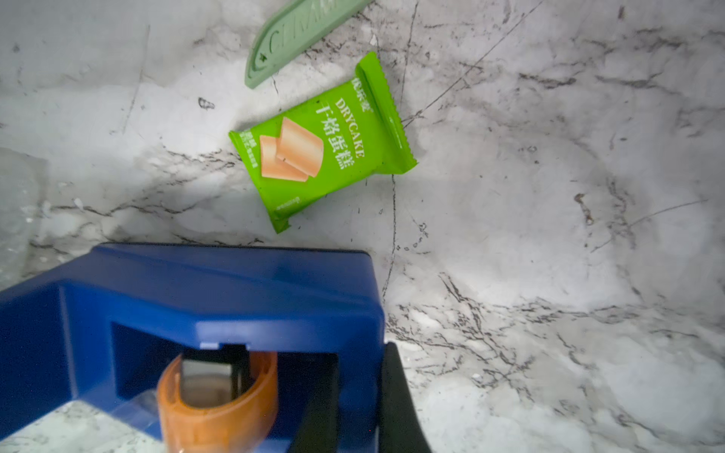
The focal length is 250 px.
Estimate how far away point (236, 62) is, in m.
0.129
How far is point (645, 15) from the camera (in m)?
0.127
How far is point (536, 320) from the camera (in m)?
0.146
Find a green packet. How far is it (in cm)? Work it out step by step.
Pixel: (336, 140)
Edge pixels: (251, 178), (395, 108)
Size in the image = sqrt((395 - 251)^2 + (178 - 108)^2) = 160 px
Physical size: about 7.5 cm
Depth = focal length * physical size / size in the image = 250 * 7.5 / 160 = 11.7 cm
